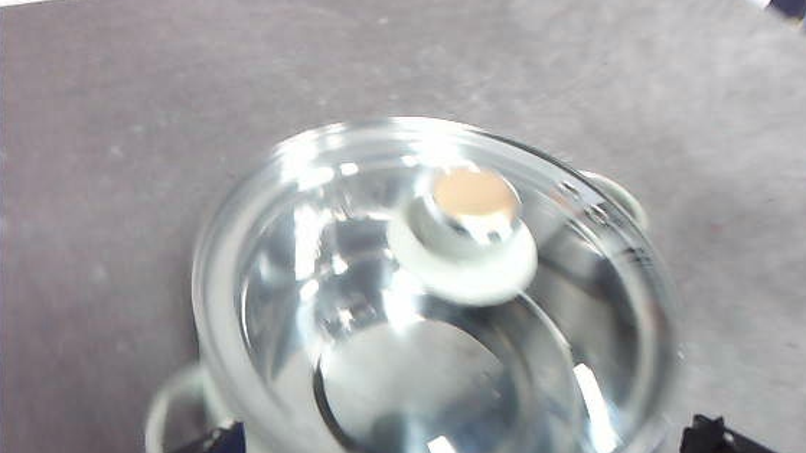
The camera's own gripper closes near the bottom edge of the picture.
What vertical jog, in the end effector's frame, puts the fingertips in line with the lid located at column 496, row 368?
Move the gripper 4.8 in down.
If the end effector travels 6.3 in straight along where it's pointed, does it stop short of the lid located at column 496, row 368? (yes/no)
yes
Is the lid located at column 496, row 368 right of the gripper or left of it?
Pretty sure it's right.
